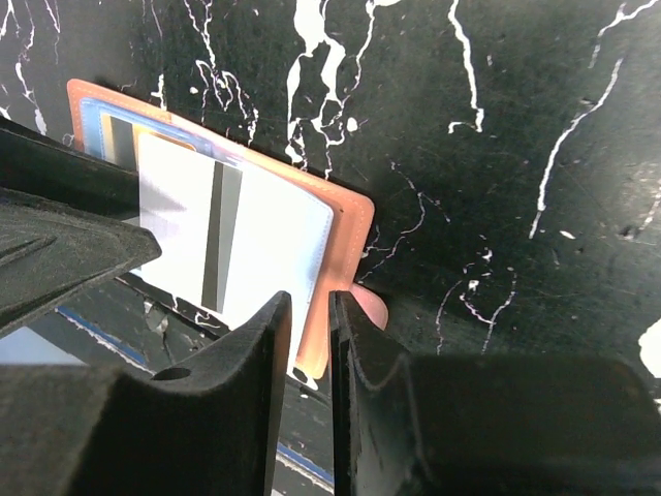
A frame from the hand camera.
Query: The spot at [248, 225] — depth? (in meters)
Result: 0.177
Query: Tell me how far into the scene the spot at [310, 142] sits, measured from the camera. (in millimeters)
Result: 154
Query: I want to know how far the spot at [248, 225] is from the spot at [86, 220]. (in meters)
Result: 0.062
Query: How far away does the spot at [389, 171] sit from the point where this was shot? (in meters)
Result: 0.145
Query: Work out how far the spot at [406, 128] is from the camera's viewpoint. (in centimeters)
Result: 13.5
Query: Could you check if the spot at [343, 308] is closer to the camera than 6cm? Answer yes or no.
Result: no
